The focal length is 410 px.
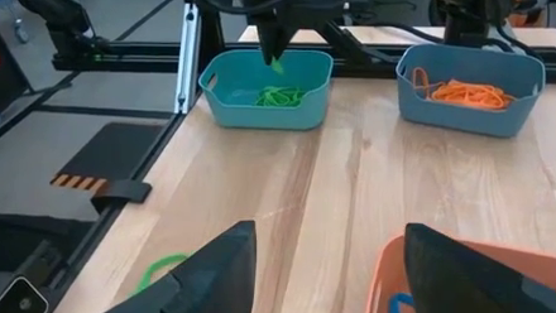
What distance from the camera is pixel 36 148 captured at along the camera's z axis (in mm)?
1953

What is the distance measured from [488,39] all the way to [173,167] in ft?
1.391

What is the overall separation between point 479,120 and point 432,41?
0.751ft

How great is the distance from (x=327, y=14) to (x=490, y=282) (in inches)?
13.48

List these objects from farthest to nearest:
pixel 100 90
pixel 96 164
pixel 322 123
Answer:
pixel 100 90
pixel 96 164
pixel 322 123

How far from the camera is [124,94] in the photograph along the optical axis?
2307 mm

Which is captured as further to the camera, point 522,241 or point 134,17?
point 134,17

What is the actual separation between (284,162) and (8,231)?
1.361 ft

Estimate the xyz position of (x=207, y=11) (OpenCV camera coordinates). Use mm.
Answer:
(-96, -199, 575)

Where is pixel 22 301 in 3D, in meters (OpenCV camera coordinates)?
(-0.188, 0.107, 0.304)

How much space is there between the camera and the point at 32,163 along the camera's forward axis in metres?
1.863

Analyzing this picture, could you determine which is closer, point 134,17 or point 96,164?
point 96,164

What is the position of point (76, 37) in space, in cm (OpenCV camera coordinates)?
(-31.7, -18.8, 66.1)

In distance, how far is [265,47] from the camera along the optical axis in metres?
0.458

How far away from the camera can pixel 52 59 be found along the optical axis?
0.686 meters

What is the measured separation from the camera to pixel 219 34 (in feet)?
1.941

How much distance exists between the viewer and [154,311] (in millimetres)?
60

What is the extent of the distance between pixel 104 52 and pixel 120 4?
3043 millimetres

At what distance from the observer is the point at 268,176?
0.438 meters

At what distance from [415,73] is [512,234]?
24.4 cm

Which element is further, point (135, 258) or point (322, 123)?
point (322, 123)

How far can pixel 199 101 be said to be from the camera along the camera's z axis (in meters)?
0.573

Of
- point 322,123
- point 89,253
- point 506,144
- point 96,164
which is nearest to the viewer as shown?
point 89,253
